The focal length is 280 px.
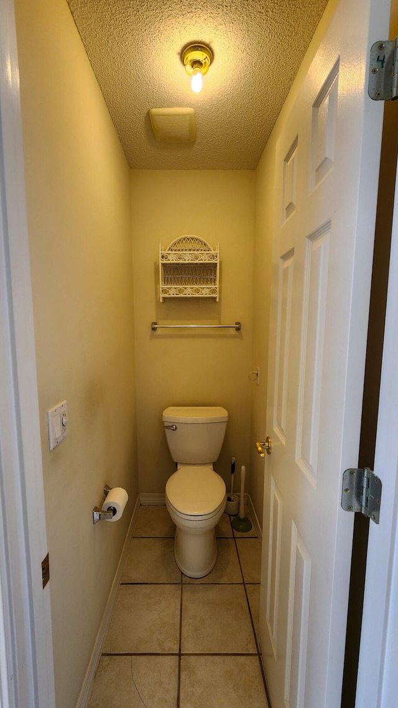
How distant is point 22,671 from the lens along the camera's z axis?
1.64ft

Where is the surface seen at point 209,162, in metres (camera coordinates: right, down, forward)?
(0.07, -1.29, 1.90)

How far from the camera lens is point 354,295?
20.5 inches

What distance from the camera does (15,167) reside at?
0.47 metres

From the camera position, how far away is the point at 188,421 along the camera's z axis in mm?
1923

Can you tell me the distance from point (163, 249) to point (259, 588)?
217 centimetres

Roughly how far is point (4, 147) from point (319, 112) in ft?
2.35

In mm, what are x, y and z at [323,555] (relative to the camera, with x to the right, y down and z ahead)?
(276, 447, 625)

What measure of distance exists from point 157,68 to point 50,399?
142 cm

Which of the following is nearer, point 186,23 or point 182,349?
point 186,23

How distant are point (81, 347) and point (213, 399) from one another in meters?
1.30

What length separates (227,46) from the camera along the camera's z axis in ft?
3.66

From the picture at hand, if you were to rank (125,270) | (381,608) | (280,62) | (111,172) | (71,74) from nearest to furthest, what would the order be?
(381,608) → (71,74) → (280,62) → (111,172) → (125,270)

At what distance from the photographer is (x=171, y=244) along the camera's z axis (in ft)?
6.44

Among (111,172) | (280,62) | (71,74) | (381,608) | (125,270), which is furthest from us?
(125,270)

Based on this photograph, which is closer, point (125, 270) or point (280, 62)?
point (280, 62)

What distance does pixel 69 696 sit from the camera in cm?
93

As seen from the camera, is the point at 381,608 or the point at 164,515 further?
the point at 164,515

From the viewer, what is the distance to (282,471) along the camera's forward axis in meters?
0.95

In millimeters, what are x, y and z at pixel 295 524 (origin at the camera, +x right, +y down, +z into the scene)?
(282, 500, 828)

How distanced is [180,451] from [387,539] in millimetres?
1578

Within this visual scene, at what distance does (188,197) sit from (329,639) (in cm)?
226

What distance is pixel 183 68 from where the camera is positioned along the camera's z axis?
47.7 inches
